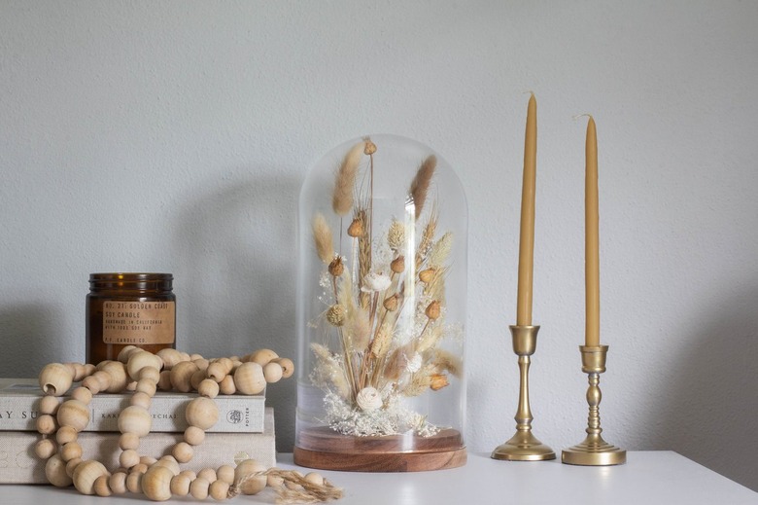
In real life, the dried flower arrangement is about 25 centimetres long.
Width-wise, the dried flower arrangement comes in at 10 centimetres.
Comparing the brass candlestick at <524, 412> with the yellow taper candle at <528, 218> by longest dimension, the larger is the yellow taper candle.
